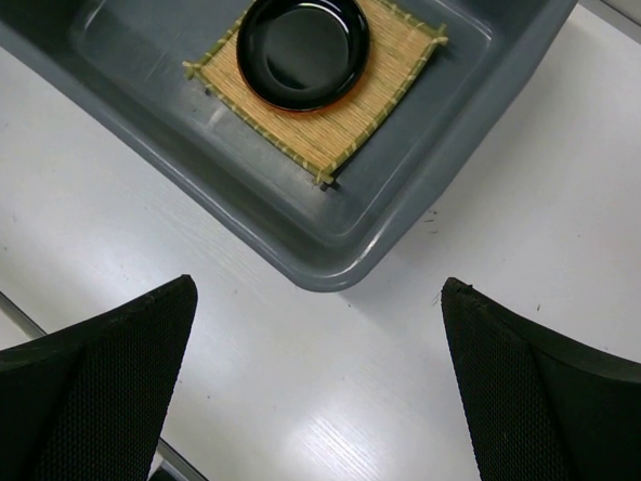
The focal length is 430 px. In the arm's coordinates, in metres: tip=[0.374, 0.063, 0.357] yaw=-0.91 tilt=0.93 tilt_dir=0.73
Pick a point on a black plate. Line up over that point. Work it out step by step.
Black plate: pixel (304, 34)
Where the gripper would land: (350, 268)
Offset right in the image ≈ -0.060 m
Offset up in the image ≈ 0.265 m
Image right, in the arm's axes = (cos(yaw), sin(yaw)) = (cos(-0.91), sin(-0.91)) = (0.614, -0.790)
Image up, in the arm's axes = (-sin(yaw), cos(yaw)) = (0.790, 0.614)
Move = offset right × image right + offset up × image up = -0.060 × (0.614, -0.790) + 0.265 × (0.790, 0.614) = (0.173, 0.210) m
Target = tip + move = (0.374, 0.063) + (0.173, 0.210) = (0.547, 0.273) m
Distance to move = √(0.173² + 0.210²) = 0.272 m
Lined up to begin with (within 0.02 m)? 0.272 ≥ 0.02, so no
